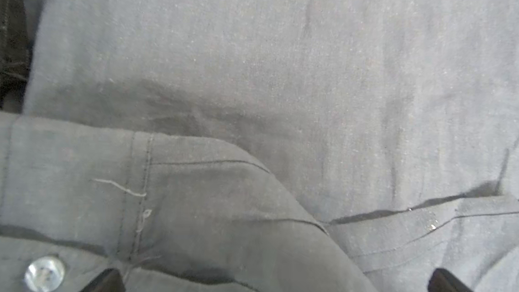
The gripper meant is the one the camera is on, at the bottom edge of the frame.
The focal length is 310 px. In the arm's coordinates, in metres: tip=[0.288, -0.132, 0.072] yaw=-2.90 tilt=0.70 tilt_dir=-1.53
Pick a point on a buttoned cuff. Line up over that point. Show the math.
Buttoned cuff: at (43, 274)
Where the gripper would land: (252, 250)
Error right in the image ≈ -0.076 m
Error up in the image ≈ 0.002 m
Image right, in the arm's axes = (cos(yaw), sin(yaw)) = (cos(-2.90), sin(-2.90)) = (-0.971, -0.239)
Image up, in the arm's axes = (-sin(yaw), cos(yaw)) = (0.239, -0.971)
Move = error right * image right + error up * image up = -0.076 * (-0.971, -0.239) + 0.002 * (0.239, -0.971) = (0.074, 0.016) m
Target = tip + move = (0.288, -0.132) + (0.074, 0.016) = (0.362, -0.116) m
Length of the move = sqrt(0.074^2 + 0.016^2) = 0.076 m
Already lined up (within 0.02 m)? 0.076 >= 0.02, so no
